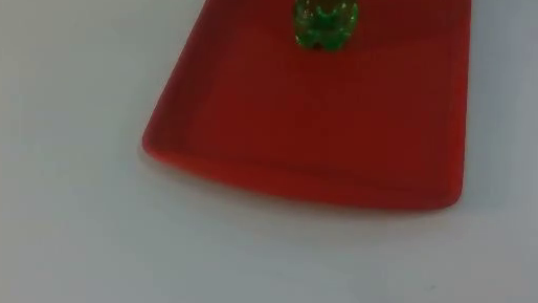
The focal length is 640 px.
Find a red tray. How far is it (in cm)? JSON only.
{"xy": [357, 126], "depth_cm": 54.4}
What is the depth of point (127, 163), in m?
0.532
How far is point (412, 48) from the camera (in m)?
0.607
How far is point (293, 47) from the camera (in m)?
0.615
